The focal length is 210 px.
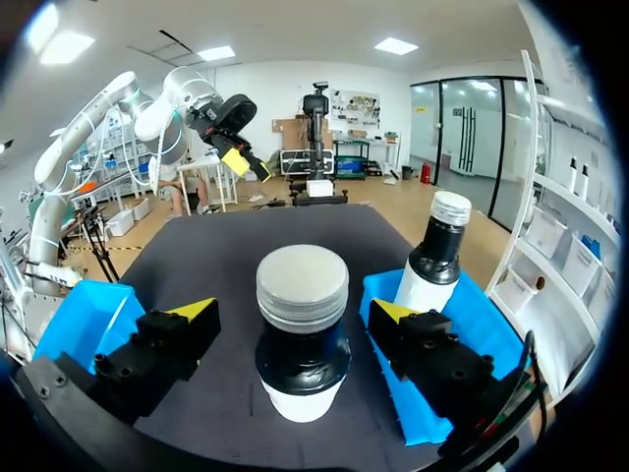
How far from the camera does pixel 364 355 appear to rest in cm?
22.6

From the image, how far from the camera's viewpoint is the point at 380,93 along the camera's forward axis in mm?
3644

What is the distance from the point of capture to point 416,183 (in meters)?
3.71

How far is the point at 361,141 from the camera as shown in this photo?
390.0 centimetres

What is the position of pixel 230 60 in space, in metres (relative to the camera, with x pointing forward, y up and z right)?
(2.850, 3.308, -1.416)

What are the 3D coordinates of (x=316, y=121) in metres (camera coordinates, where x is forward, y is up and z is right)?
(2.168, 1.257, 0.158)

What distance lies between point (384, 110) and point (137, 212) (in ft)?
16.86

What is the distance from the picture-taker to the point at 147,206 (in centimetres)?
260.7

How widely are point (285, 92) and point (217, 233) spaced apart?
13.505 feet

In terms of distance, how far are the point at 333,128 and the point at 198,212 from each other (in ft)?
10.39

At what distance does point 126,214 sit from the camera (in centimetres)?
208.9

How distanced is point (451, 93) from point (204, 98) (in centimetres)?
430.2

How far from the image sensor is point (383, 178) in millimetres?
3979

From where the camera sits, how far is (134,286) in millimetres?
313

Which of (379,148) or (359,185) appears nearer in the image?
(359,185)

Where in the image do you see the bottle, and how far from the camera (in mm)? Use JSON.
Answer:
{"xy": [301, 334], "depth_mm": 75}

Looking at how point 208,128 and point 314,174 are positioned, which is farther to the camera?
point 314,174

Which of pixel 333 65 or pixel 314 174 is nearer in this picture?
pixel 314 174
